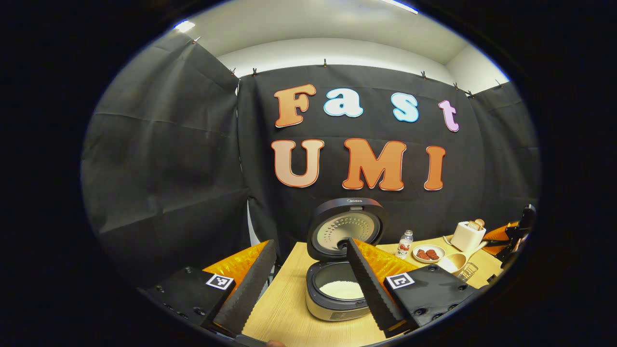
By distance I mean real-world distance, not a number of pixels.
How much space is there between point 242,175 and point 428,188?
1.228 m

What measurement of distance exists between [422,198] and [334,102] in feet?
2.824

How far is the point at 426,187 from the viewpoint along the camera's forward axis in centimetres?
74.1

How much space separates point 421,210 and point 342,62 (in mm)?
1270

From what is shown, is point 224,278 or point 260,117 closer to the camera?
point 224,278

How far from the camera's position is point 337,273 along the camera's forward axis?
40.0 cm

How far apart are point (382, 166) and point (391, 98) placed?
1.661ft

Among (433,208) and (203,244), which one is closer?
(203,244)

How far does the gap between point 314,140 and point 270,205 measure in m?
0.579

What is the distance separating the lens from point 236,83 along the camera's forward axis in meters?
0.909

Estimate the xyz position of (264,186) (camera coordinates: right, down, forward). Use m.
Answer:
(-0.301, 0.087, 1.015)

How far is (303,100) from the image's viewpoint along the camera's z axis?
0.873 metres

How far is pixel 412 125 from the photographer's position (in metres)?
0.738

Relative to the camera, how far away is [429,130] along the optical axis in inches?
28.02

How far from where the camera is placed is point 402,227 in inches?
30.75

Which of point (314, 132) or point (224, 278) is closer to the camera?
point (224, 278)

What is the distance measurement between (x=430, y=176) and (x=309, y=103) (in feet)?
3.002

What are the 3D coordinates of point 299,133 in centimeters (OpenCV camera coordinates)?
(-5.7, -28.8, 89.0)

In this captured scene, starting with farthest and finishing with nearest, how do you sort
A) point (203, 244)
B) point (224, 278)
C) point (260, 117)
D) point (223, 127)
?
point (260, 117), point (223, 127), point (203, 244), point (224, 278)

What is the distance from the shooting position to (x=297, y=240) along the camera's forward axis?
99.6 centimetres

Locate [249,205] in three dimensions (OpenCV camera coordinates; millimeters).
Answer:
(-413, 236, 1011)

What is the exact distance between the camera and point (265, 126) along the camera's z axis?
0.947m

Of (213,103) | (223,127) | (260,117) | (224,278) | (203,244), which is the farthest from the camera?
(260,117)
